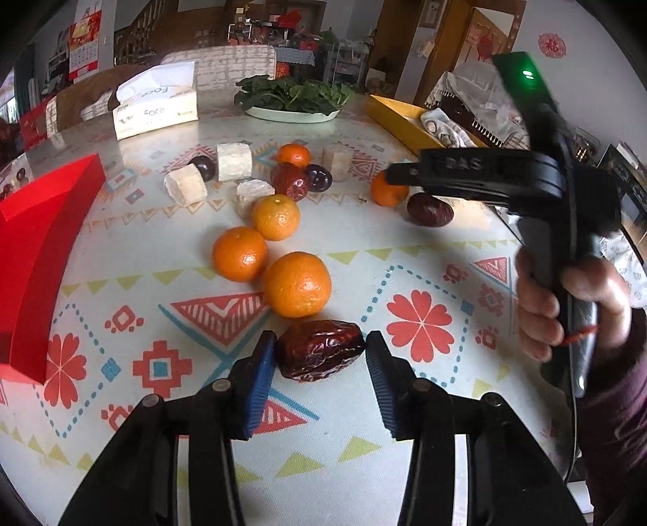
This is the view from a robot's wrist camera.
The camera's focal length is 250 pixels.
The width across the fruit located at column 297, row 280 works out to 3.3cm.
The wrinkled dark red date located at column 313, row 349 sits 10.2cm from the camera.
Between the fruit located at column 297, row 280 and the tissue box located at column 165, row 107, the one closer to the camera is the fruit.
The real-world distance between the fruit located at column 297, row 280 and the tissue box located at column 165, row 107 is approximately 35.7cm.
